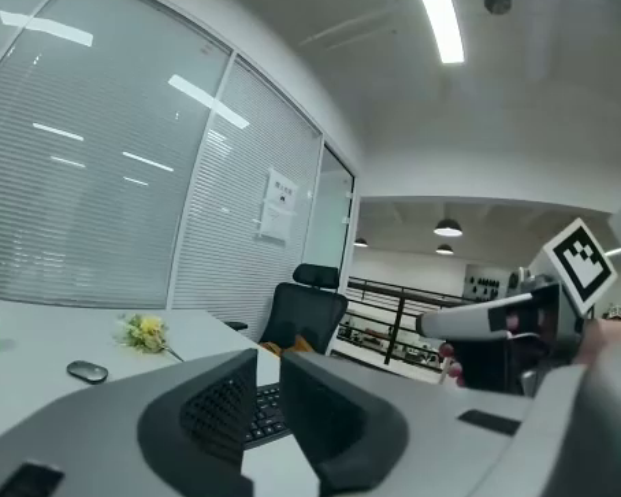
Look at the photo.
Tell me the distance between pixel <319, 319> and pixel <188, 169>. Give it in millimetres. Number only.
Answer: 1123
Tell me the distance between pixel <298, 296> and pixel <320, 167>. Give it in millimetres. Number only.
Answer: 1144
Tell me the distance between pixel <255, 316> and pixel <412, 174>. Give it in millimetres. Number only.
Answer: 2287
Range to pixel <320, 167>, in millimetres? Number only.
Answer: 1806
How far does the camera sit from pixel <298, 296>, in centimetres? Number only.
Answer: 136.3
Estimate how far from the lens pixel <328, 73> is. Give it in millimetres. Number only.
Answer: 1843
